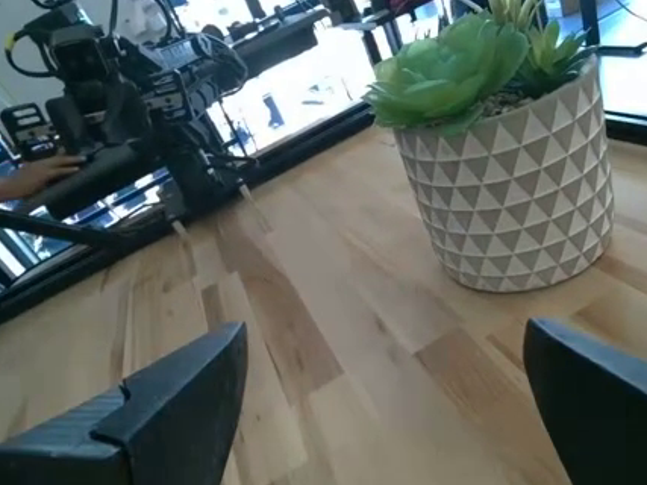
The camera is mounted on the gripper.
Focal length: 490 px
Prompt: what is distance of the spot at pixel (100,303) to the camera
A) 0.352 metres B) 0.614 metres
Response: B

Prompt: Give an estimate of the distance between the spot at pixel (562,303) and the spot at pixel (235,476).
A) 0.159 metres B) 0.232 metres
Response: B

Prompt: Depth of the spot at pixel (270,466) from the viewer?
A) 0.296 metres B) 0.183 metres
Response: A

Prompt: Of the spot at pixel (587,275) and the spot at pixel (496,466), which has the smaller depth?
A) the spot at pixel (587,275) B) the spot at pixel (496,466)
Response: B

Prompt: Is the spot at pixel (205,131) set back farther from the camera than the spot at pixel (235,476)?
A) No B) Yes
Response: B

